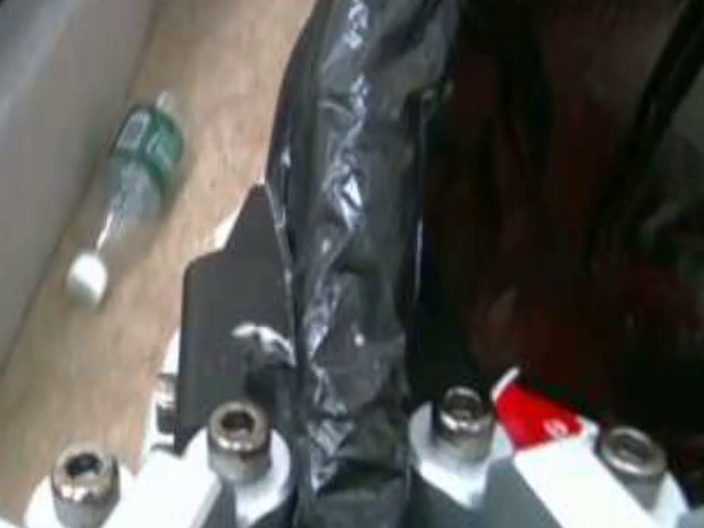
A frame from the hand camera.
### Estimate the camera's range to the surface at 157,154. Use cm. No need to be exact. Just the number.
61

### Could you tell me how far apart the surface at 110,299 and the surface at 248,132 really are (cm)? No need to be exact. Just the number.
20

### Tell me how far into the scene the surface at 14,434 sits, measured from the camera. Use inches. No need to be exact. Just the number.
20

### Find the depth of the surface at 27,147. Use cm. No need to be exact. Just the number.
49

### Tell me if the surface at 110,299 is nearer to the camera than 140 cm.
Yes.

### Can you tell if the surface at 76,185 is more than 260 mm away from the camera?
Yes.

